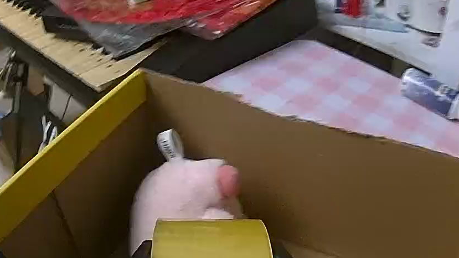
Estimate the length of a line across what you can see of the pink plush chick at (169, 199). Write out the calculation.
True span ≈ 6.9 cm
Edges: (132, 212), (238, 177)
Span in pixels = √((238 − 132)² + (212 − 177)²) = 112 px
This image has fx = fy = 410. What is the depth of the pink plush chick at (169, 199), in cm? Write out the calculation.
Depth = focal length × true span / span in pixels = 410 × 6.9 / 112 = 25.3 cm
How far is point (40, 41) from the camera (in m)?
0.557
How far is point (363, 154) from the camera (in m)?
0.218
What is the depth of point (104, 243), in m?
0.274
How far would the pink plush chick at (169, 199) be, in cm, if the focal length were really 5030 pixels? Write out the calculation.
Depth = focal length × true span / span in pixels = 5030 × 6.9 / 112 = 309.9 cm
